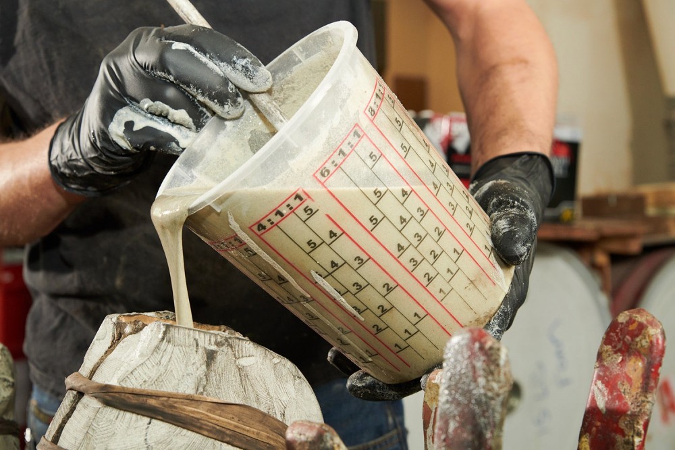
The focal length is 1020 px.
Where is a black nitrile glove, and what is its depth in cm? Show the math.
Position in the image: (510, 242)
Edges: (379, 400), (549, 161)
Apparent span = √((549 - 379)² + (400 - 161)²) = 293 px
True span ≈ 19.7 cm
Distance = focal length × true span / apparent span = 1020 × 19.7 / 293 = 68.6 cm
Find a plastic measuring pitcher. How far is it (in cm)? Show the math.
Position in the image: (345, 211)
Edges: (251, 106), (451, 333)
Apparent span = √((451 - 251)² + (333 - 106)²) = 303 px
True span ≈ 17.2 cm
Distance = focal length × true span / apparent span = 1020 × 17.2 / 303 = 57.9 cm
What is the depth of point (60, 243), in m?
0.828
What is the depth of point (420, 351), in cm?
61.3
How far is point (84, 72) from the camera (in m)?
0.800
